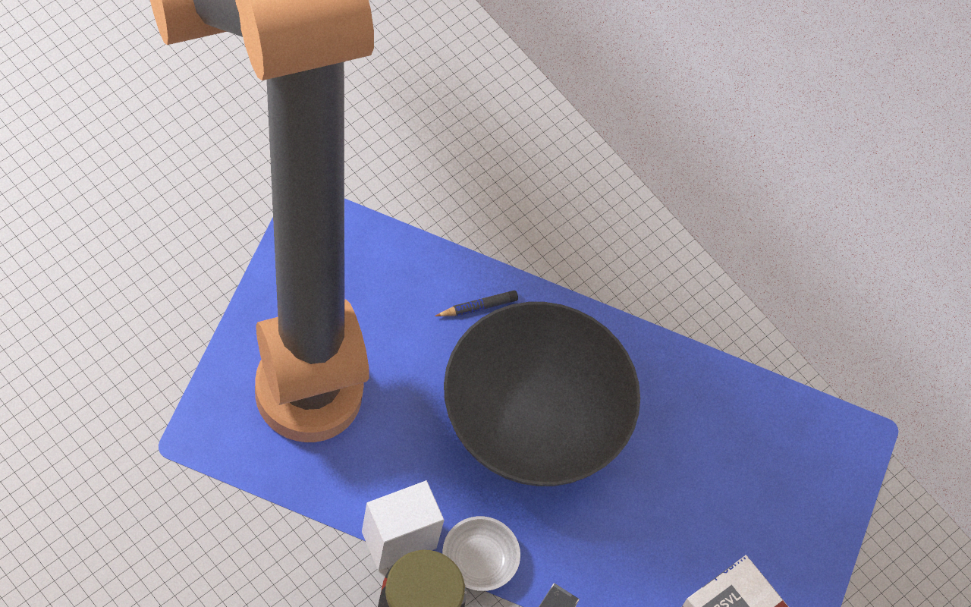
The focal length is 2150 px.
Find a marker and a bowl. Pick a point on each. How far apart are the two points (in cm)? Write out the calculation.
Marker: at (480, 304), depth ~ 223.7 cm
Bowl: at (483, 552), depth ~ 213.0 cm
Difference in the image plane ~ 24.5 cm
Depth difference = 223.7 - 213.0 = 10.7 cm
Distance = sqrt(difference in the image plane**2 + depth difference**2) = sqrt(24.5**2 + 10.7**2) = 26.7 cm
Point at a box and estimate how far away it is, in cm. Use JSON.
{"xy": [402, 524], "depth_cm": 204.6}
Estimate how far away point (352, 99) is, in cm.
233.8
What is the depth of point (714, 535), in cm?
216.9
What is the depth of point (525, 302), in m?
2.174
